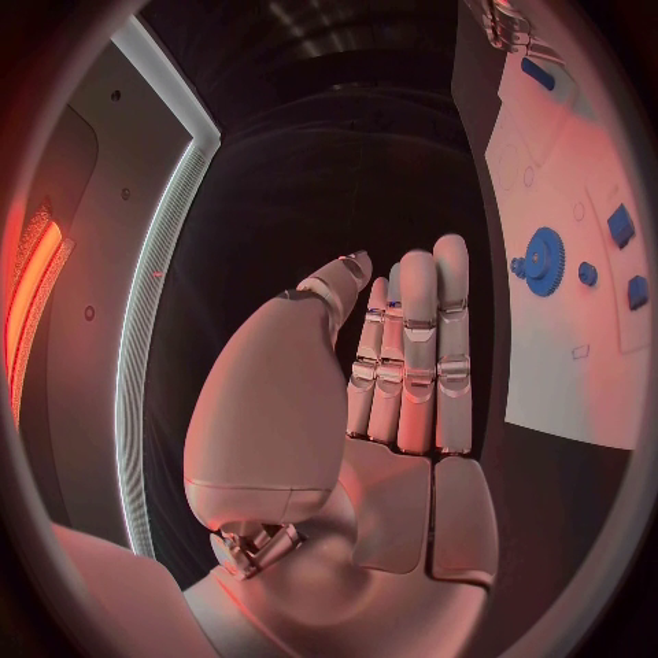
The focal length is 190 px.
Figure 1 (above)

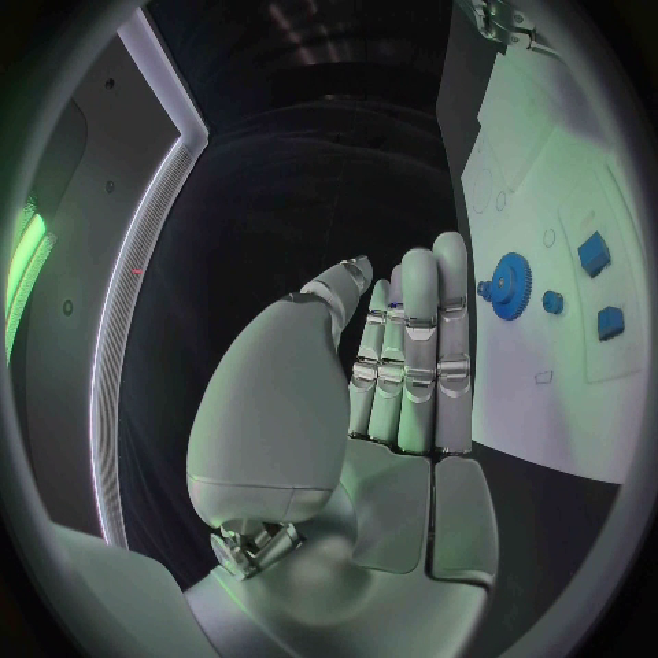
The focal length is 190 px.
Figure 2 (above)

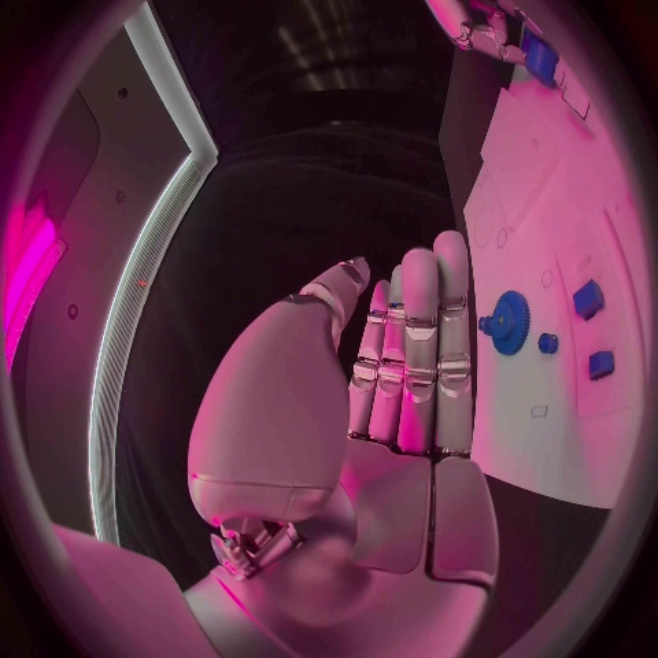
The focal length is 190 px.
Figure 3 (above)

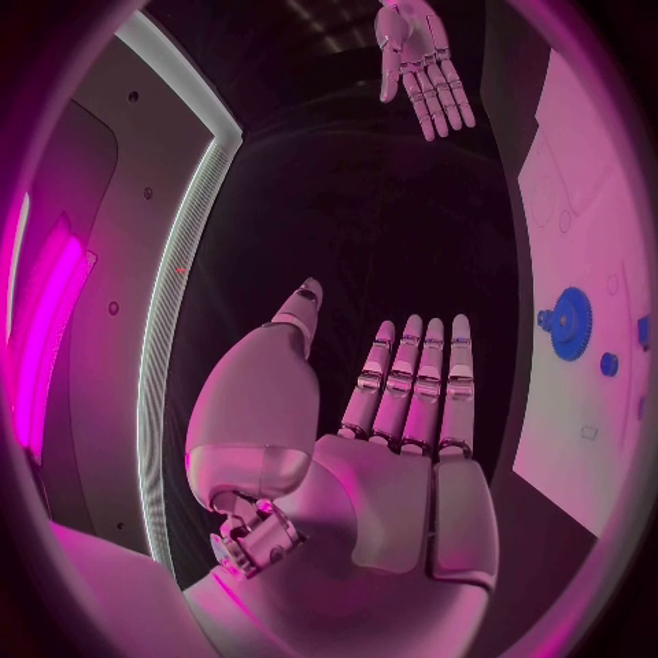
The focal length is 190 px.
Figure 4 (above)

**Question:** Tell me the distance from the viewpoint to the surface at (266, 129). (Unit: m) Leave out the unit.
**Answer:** 0.966

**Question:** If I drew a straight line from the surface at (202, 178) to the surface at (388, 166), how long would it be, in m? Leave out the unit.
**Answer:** 1.300

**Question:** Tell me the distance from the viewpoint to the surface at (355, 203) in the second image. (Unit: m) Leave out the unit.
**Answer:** 0.618

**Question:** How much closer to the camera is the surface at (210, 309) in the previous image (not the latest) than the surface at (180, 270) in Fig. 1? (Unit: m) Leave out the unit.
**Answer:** 0.169

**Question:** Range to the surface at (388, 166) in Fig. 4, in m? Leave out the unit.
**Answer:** 0.581

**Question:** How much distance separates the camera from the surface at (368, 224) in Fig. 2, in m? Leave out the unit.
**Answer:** 0.594

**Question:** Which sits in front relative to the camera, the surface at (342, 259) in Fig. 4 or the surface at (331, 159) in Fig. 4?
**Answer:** surface at (342, 259) in Fig. 4

